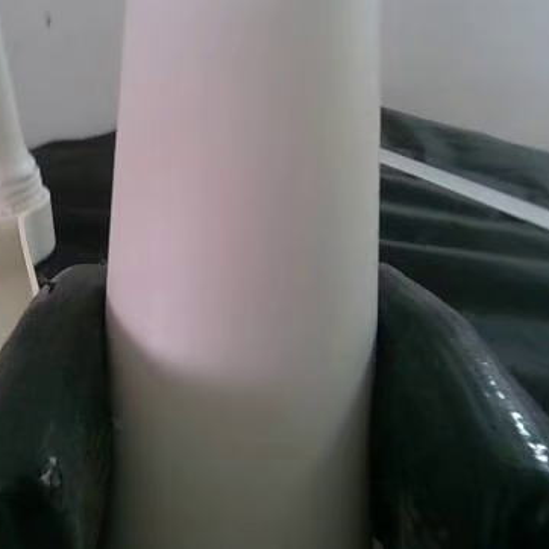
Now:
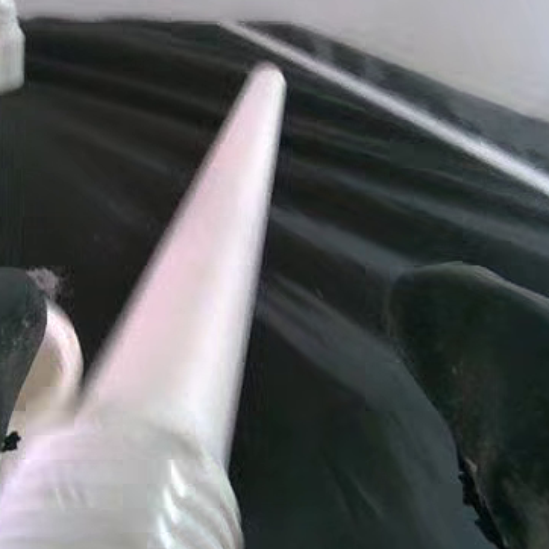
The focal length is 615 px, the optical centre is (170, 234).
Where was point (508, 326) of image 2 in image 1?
on the gripper
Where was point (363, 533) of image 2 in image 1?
out of view
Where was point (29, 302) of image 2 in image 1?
on the gripper
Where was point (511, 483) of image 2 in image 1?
on the gripper
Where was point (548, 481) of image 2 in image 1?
on the gripper
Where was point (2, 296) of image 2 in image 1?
on the gripper
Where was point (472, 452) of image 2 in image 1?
on the gripper
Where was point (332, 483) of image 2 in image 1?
out of view
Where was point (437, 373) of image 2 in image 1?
on the gripper
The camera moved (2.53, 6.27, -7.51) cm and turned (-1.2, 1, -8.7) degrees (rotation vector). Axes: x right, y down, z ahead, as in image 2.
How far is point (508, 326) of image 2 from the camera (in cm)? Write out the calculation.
Match in image 1: it moves with the camera, so can't triangulate
Depth by eye ~ 7.5 cm
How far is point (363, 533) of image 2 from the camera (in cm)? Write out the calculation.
Match in image 1: out of view, so can't triangulate
Depth by eye ~ 13.4 cm
